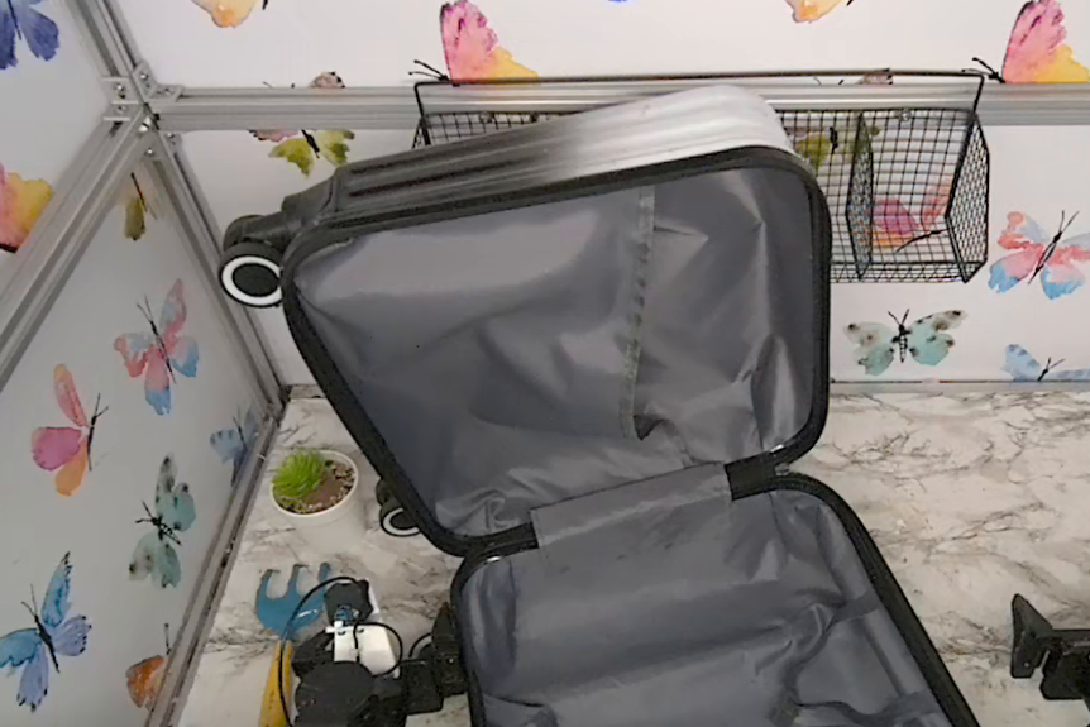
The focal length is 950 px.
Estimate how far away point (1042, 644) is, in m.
0.848
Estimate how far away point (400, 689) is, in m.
0.811
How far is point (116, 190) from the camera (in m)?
0.890
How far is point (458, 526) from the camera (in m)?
0.953
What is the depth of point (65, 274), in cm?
80.9
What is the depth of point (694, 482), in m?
0.980
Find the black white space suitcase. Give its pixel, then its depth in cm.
(704, 685), 94.9 cm
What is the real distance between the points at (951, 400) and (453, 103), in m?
0.691
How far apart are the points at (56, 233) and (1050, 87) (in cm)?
93.1
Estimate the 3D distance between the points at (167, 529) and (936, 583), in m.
0.854
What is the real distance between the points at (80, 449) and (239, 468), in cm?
30.6
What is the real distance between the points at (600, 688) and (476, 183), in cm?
49.5
